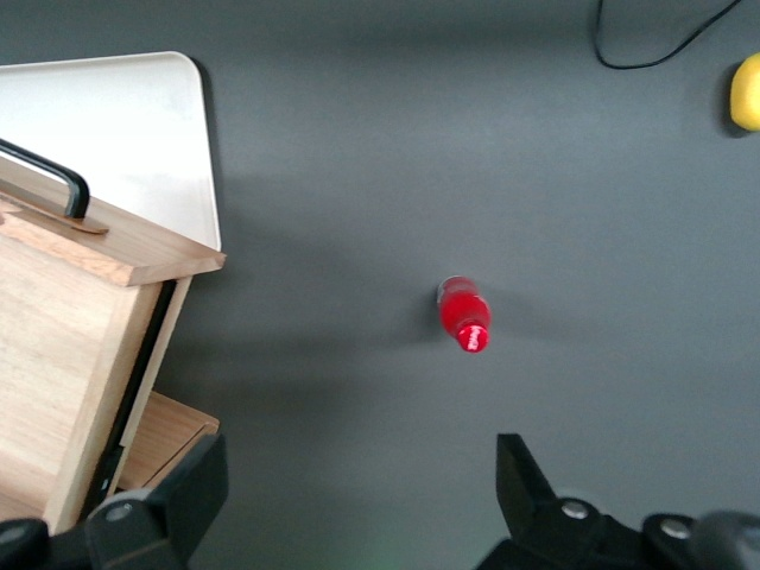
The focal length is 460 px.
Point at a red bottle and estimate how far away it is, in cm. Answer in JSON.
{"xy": [466, 311], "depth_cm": 44.6}
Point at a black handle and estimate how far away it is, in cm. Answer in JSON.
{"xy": [77, 204], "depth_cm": 33.1}
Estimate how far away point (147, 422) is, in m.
0.580
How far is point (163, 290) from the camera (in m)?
0.363
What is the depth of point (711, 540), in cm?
8.5
